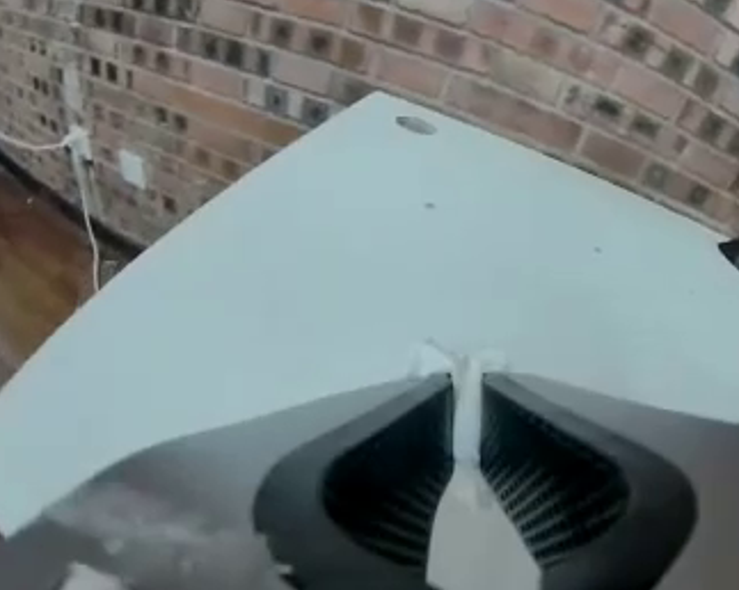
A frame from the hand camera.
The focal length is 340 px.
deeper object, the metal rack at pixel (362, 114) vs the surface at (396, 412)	Metal rack not visible.
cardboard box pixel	Not in view.
